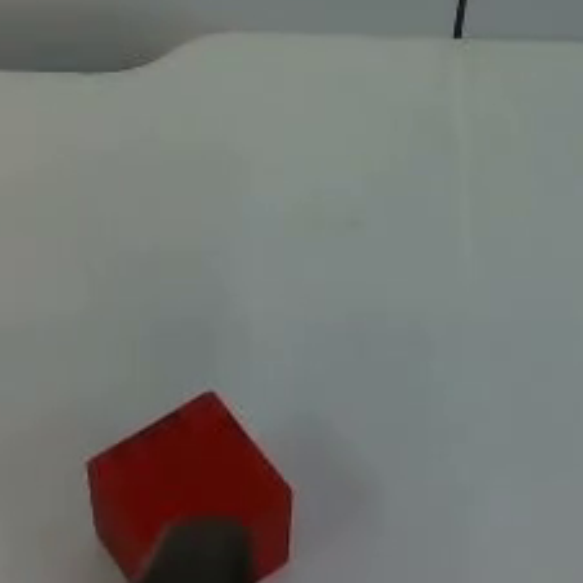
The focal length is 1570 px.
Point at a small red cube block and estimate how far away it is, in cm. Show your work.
Location: (189, 465)
Edges: (112, 554), (269, 464)
Size in pixels = sqrt((269 - 112)^2 + (554 - 464)^2) = 181 px
Real size: about 6.3 cm
Depth = focal length * real size / size in pixels = 1570 * 6.3 / 181 = 54.6 cm
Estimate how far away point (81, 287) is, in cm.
62.5
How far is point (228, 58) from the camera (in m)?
0.715
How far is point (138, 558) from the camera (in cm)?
51.1
